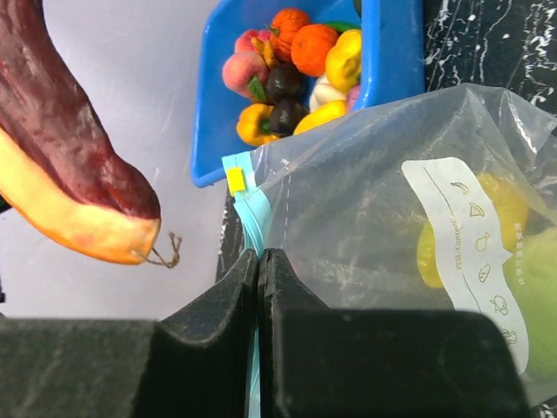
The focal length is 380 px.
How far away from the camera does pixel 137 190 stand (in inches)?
9.30

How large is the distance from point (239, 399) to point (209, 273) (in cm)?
74.0

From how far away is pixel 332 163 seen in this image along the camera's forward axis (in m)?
0.192

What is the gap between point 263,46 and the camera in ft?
1.919

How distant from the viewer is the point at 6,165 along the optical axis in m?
0.221

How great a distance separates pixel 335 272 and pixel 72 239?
0.163 m

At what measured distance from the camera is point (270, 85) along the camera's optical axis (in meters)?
0.581

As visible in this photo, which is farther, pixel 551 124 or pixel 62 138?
pixel 551 124

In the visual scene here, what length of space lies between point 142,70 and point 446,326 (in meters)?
0.781

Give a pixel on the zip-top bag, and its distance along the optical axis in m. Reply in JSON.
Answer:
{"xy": [365, 200], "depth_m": 0.195}

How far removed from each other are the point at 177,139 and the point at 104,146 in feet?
1.798

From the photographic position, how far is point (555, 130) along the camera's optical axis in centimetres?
30.9

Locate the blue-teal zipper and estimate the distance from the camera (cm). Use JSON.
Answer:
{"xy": [253, 209], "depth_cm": 14.5}

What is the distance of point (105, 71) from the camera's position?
0.679 meters

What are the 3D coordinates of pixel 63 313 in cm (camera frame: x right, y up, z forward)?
(-38.2, -18.4, 66.5)

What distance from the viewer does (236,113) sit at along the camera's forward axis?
0.665 metres

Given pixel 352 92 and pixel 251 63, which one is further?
pixel 251 63

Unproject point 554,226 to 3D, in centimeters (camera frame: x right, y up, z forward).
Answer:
(19.2, -1.2, 25.7)

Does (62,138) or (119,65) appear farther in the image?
(119,65)
